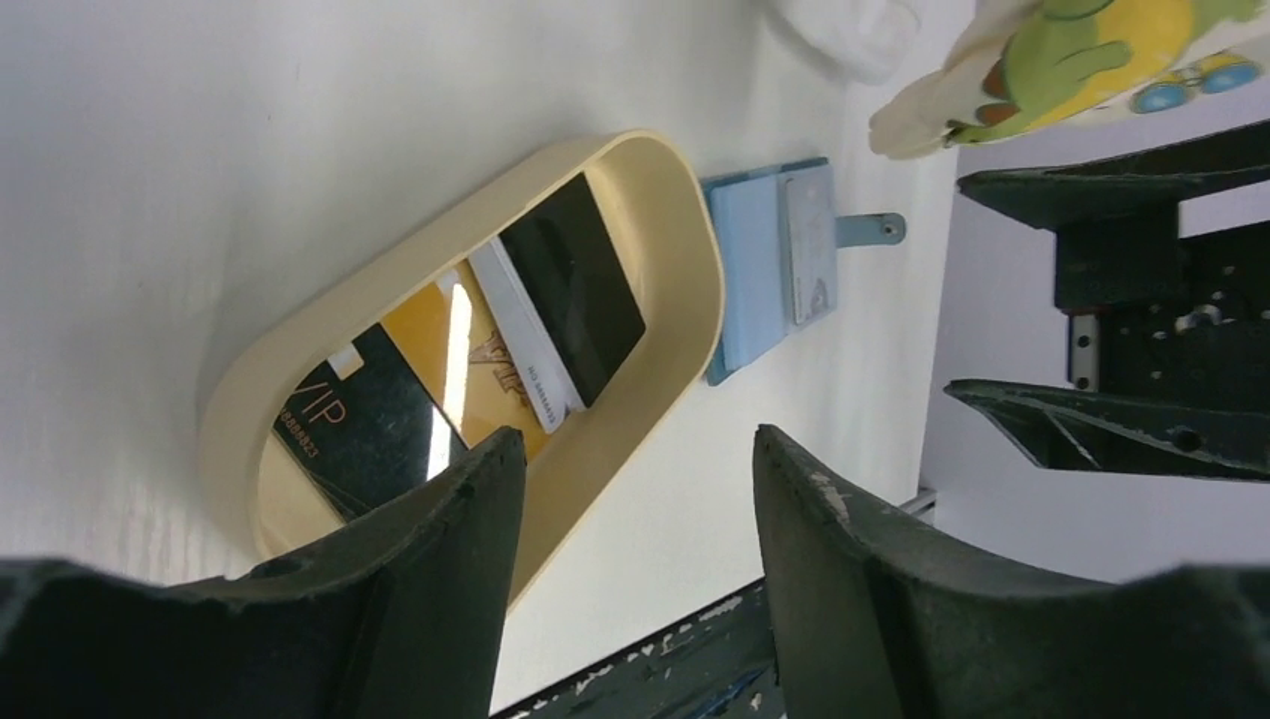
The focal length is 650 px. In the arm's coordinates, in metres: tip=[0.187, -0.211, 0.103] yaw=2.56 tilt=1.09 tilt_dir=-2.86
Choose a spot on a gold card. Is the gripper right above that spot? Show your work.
Gold card: at (451, 367)
Where the gripper would land: (421, 396)
Error right in the picture: about 0.010 m
Error up in the picture: about 0.008 m
Picture right, in the arm's axes = (cos(yaw), sin(yaw)) = (cos(2.56), sin(2.56)) = (-0.836, 0.549)
Picture up, in the arm's axes = (-sin(yaw), cos(yaw)) = (-0.549, -0.836)
Move = error right * picture right + error up * picture up = 0.010 * (-0.836, 0.549) + 0.008 * (-0.549, -0.836) = (-0.013, -0.001) m
New position = tip + move = (0.187, -0.211) + (-0.013, -0.001) = (0.174, -0.212) m
Length of the move = sqrt((-0.013)^2 + (-0.001)^2) = 0.013 m
Lined up (within 0.02 m)? 0.013 < 0.02, so yes
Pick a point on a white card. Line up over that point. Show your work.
White card: at (515, 337)
Where the gripper would land: (421, 396)
Error right in the picture: about 0.034 m
Error up in the picture: about 0.016 m
Picture right, in the arm's axes = (cos(yaw), sin(yaw)) = (cos(2.56), sin(2.56)) = (-0.836, 0.549)
Picture up, in the arm's axes = (-sin(yaw), cos(yaw)) = (-0.549, -0.836)
Move = error right * picture right + error up * picture up = 0.034 * (-0.836, 0.549) + 0.016 * (-0.549, -0.836) = (-0.037, 0.005) m
New position = tip + move = (0.187, -0.211) + (-0.037, 0.005) = (0.150, -0.206) m
Length of the move = sqrt((-0.037)^2 + 0.005^2) = 0.037 m
Lined up before the move (within 0.02 m)? 0.037 >= 0.02, so no
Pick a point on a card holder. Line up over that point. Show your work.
Card holder: at (757, 270)
Where the gripper would land: (421, 396)
Error right in the picture: about 0.203 m
Error up in the picture: about 0.038 m
Picture right, in the arm's axes = (cos(yaw), sin(yaw)) = (cos(2.56), sin(2.56)) = (-0.836, 0.549)
Picture up, in the arm's axes = (-sin(yaw), cos(yaw)) = (-0.549, -0.836)
Move = error right * picture right + error up * picture up = 0.203 * (-0.836, 0.549) + 0.038 * (-0.549, -0.836) = (-0.191, 0.080) m
New position = tip + move = (0.187, -0.211) + (-0.191, 0.080) = (-0.004, -0.131) m
Length of the move = sqrt((-0.191)^2 + 0.080^2) = 0.207 m
Lined up before the move (within 0.02 m)? 0.207 >= 0.02, so no
